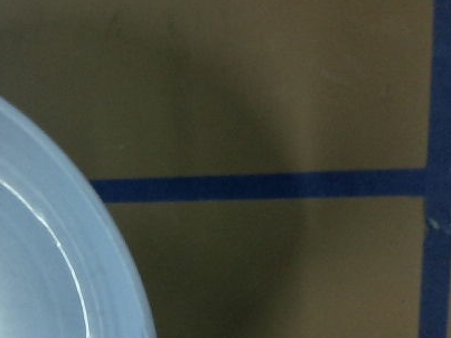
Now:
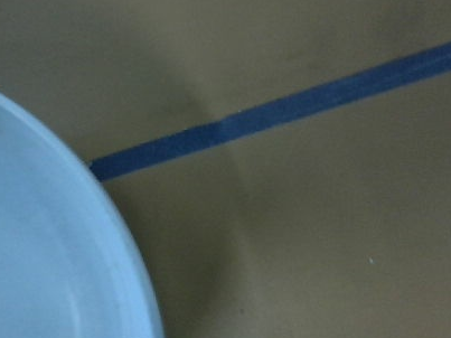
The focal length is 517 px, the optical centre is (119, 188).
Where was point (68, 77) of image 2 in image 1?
out of view
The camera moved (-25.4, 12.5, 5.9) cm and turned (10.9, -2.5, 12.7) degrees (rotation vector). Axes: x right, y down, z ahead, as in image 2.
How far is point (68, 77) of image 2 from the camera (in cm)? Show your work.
In image 1: out of view, so can't triangulate
Depth by eye ≈ 22.4 cm
